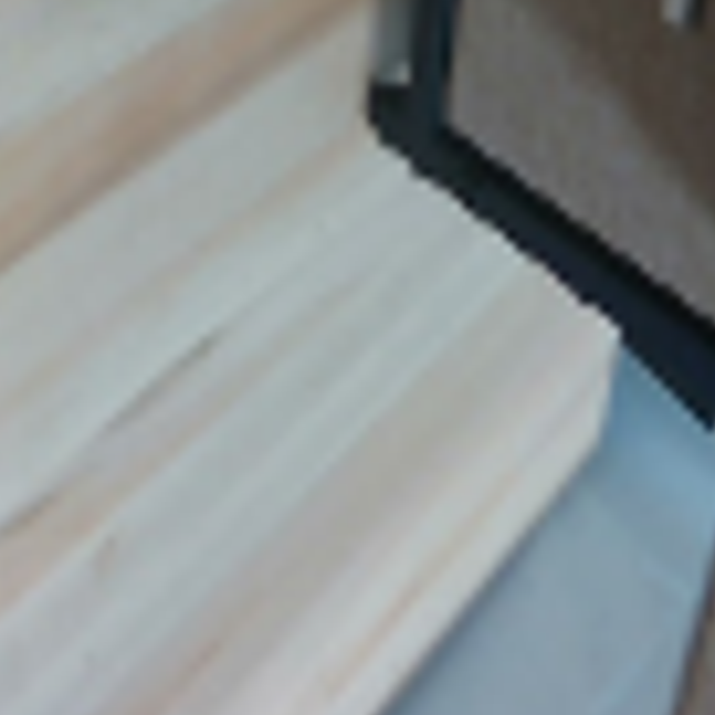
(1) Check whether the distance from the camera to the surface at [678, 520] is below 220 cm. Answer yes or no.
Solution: Yes.
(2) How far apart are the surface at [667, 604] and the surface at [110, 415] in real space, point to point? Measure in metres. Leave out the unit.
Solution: 0.504
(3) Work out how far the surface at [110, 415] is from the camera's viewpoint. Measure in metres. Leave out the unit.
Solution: 0.484
